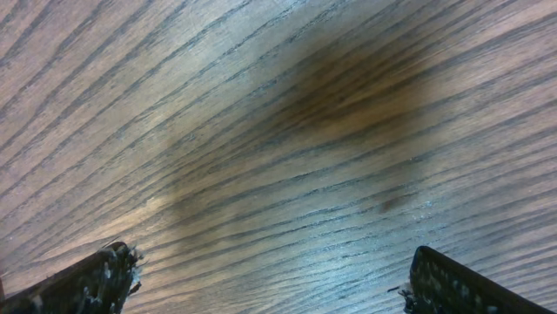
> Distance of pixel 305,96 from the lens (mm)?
Roughly 103 millimeters.
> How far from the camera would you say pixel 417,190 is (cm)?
The camera is 10.9 centimeters from pixel 417,190.
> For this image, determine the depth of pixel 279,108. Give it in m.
Roughly 0.106 meters.
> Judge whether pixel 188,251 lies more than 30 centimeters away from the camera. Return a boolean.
False
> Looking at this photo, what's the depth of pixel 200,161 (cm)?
It's roughly 11.8 centimeters from the lens.
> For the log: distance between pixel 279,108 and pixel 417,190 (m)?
0.062 meters
